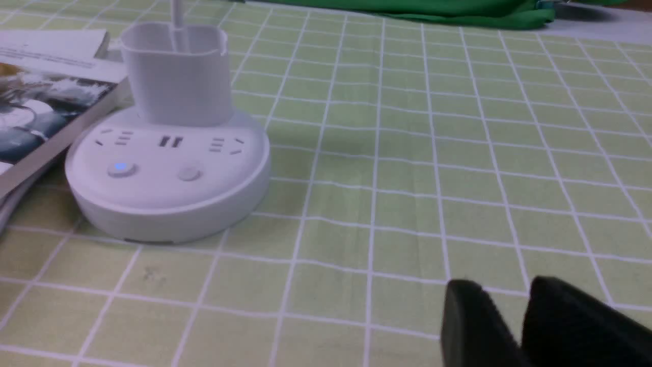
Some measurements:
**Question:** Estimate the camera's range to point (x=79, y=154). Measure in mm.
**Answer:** 308 millimeters

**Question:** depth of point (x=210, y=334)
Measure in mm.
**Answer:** 251 millimeters

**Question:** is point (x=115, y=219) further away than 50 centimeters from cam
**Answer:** no

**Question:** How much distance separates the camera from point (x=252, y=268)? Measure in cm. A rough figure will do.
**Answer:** 29 centimeters

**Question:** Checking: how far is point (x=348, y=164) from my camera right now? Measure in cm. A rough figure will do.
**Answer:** 37 centimeters

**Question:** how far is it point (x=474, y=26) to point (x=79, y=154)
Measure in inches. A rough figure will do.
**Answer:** 20 inches

